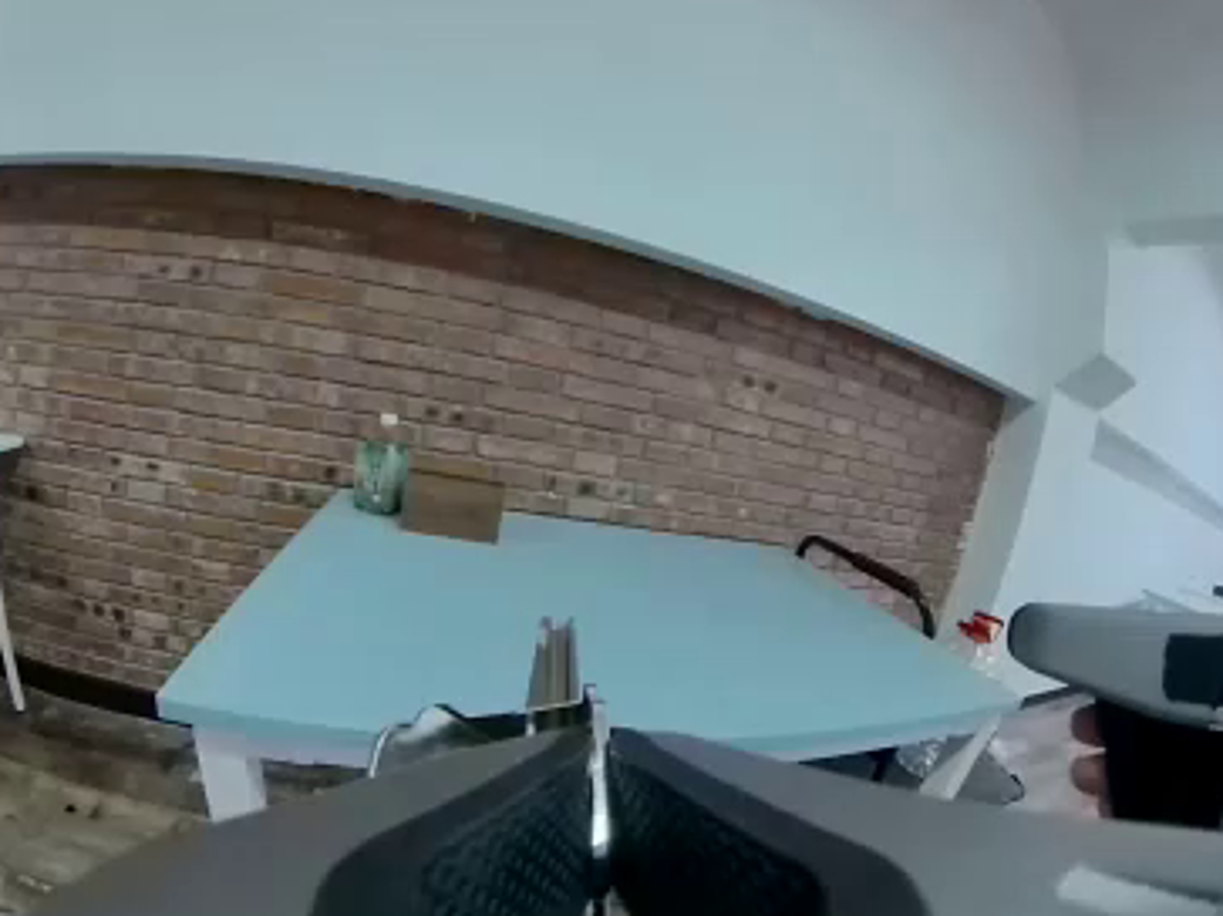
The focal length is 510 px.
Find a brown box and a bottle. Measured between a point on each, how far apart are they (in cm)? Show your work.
Brown box: pixel (449, 496), depth ≈ 91.7 cm
Bottle: pixel (382, 459), depth ≈ 93.4 cm
Difference in the image plane ≈ 15.7 cm
Depth difference = 93.4 - 91.7 = 1.7 cm
Distance = √(difference in the image plane² + depth difference²) = √(15.7² + 1.7²) = 15.8 cm
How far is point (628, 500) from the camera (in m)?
1.279
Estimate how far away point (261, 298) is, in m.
0.963
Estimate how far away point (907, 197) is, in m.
1.157
